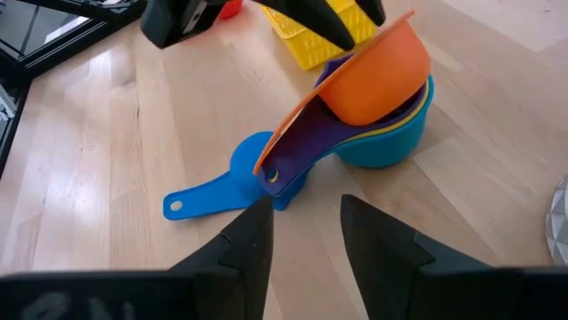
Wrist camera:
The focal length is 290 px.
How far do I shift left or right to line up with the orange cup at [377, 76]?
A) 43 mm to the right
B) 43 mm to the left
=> A
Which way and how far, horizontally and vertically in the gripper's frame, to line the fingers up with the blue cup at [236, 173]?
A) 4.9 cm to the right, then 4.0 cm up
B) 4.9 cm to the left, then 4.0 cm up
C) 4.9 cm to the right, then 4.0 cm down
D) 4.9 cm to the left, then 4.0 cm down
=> D
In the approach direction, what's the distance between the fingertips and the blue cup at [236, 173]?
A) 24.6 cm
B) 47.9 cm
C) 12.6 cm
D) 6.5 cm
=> C
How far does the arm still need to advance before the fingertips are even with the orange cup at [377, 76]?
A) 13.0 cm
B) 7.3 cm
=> B
